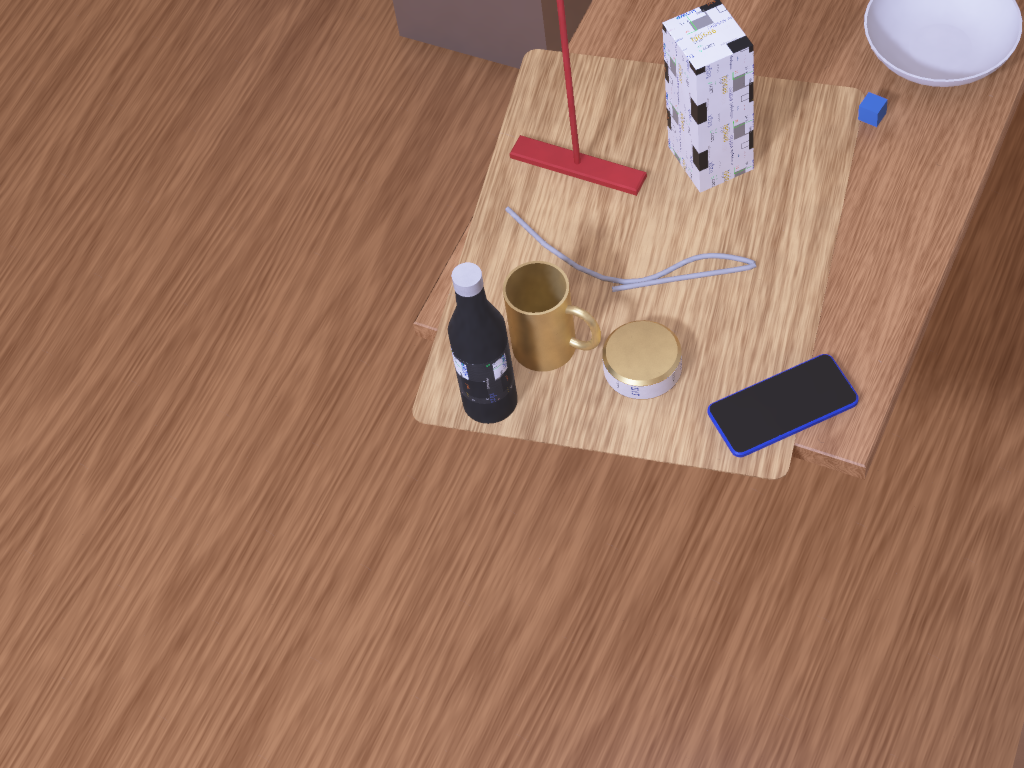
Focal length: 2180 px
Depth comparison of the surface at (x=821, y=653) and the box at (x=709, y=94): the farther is the surface at (x=821, y=653).
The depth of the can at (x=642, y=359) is 2.3 metres.
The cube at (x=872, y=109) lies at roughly 2.5 metres from the camera.
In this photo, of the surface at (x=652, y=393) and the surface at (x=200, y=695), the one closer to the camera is the surface at (x=652, y=393).
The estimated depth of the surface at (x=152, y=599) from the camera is 3.0 metres.
